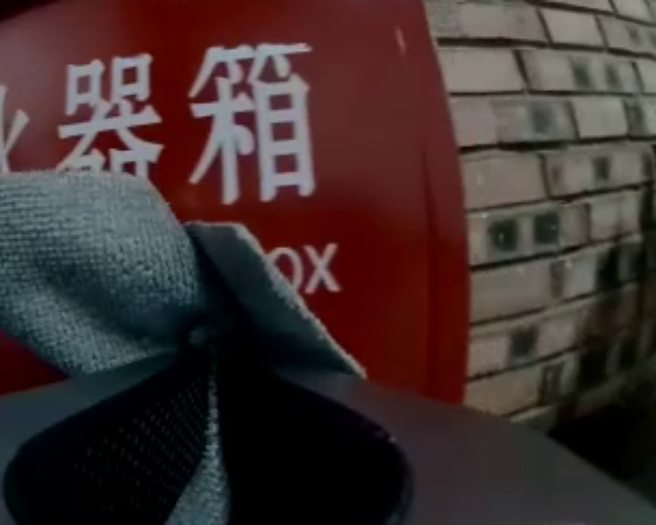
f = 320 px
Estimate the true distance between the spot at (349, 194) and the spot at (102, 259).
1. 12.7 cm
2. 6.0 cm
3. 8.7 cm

3

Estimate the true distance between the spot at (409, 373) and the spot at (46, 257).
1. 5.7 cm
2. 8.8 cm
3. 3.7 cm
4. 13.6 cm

4

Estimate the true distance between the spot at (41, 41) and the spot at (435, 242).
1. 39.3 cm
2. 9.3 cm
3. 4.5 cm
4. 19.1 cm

4

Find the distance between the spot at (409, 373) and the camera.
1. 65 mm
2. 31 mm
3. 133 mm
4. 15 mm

3

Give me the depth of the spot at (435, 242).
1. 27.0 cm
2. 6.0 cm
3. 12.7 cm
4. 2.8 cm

3

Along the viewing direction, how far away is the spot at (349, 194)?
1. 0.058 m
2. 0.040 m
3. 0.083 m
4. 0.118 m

4

